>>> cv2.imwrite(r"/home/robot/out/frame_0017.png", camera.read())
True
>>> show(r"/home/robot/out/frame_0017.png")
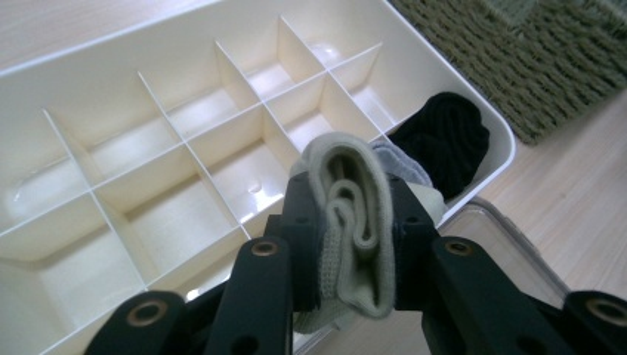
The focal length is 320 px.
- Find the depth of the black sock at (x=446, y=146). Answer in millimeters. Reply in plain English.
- Close to 208 mm.
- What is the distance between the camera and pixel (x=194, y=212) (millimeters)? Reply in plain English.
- About 228 mm.
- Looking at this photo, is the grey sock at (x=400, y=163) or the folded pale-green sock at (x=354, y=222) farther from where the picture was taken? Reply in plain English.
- The more distant is the grey sock.
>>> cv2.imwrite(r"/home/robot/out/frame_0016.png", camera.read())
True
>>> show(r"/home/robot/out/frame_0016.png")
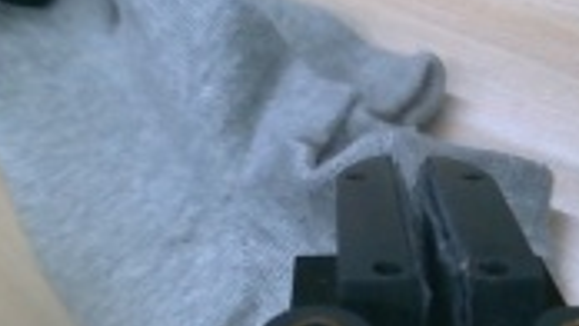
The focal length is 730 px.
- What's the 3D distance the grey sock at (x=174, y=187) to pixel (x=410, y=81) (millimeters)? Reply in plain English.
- About 57 mm.
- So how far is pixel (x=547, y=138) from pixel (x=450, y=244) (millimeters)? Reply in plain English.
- Approximately 63 mm.
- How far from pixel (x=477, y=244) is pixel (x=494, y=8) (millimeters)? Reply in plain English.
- The distance is about 92 mm.
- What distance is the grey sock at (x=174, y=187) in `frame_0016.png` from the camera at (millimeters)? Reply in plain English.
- 163 mm or so.
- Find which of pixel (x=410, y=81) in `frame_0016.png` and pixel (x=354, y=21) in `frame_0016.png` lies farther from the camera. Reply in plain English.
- That would be pixel (x=354, y=21) in `frame_0016.png`.
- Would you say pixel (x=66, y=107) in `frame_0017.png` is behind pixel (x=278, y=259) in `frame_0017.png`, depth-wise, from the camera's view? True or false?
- true
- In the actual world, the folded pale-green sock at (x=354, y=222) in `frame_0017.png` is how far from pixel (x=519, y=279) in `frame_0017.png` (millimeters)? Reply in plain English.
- Looks like 232 mm.
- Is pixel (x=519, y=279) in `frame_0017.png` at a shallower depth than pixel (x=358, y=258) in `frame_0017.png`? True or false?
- false
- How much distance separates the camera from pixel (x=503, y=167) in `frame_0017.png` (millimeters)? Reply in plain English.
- Its depth is about 194 mm.
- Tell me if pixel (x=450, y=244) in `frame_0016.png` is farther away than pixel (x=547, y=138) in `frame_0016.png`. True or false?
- false
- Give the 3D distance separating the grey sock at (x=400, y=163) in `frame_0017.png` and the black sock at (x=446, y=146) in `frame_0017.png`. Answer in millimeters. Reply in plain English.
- It comes to 39 mm.
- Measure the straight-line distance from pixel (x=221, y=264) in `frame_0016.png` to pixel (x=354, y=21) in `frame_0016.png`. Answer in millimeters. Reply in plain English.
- Straight line: 69 mm.
